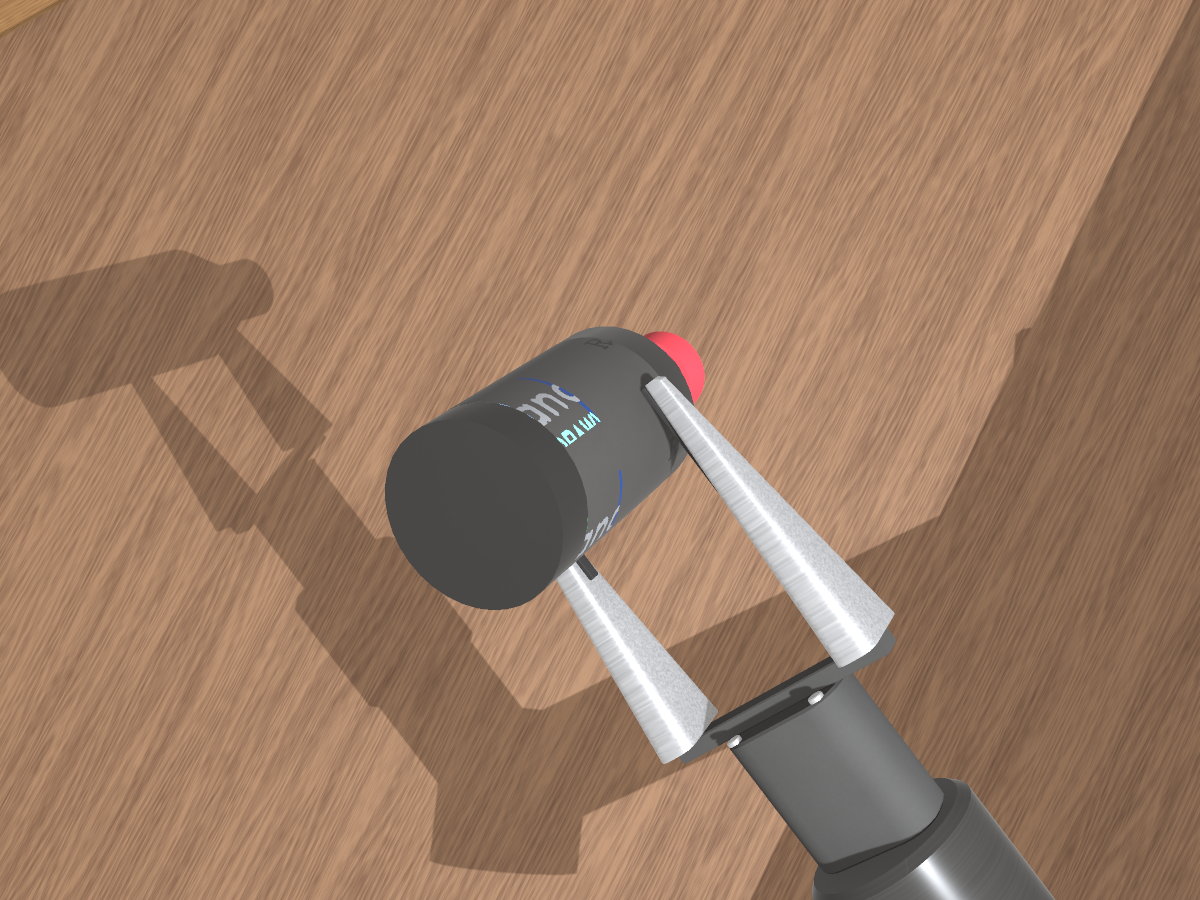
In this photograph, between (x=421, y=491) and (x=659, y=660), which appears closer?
(x=421, y=491)

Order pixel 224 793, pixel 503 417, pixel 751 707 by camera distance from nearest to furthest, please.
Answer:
pixel 503 417 → pixel 751 707 → pixel 224 793

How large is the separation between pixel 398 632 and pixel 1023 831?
626mm

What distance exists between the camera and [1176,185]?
4.594ft

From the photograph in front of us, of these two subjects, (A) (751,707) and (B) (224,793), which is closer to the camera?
(A) (751,707)

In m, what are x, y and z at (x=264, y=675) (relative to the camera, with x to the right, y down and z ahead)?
(-0.322, 0.217, 1.361)

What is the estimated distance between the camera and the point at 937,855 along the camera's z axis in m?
0.416

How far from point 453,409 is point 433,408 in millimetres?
998

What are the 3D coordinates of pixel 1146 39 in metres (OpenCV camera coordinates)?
(0.545, -0.409, 1.412)

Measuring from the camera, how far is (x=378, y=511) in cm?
137.3

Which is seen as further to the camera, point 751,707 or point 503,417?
point 751,707

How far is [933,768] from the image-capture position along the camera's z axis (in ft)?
4.441

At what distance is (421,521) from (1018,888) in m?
0.210

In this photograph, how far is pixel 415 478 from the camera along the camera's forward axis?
0.391 m

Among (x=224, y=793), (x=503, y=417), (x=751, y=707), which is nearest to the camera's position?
(x=503, y=417)

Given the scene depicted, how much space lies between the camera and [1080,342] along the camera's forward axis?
4.551 ft

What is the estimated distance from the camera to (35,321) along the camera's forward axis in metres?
1.389

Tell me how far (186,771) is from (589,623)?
39.75 inches

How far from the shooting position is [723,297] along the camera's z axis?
1.391m

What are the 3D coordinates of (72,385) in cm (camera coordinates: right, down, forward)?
(-51.5, -6.3, 138.3)

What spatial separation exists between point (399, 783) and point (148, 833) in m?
0.243

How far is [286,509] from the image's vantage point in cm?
137.4

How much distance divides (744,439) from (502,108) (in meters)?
0.406
